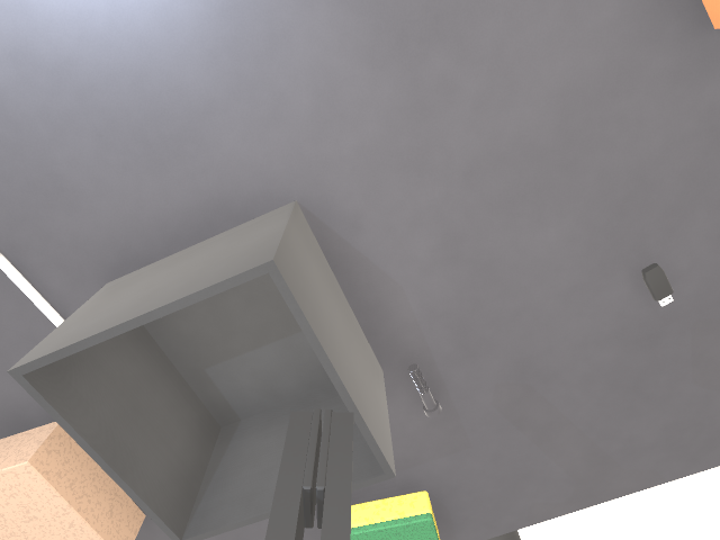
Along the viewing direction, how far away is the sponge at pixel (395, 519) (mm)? 346
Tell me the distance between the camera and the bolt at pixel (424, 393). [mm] 306
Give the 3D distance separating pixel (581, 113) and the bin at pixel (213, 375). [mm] 285
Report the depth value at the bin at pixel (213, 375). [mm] 302
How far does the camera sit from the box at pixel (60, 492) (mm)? 298
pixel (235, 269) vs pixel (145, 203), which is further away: pixel (145, 203)
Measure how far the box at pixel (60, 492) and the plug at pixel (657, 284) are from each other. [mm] 428
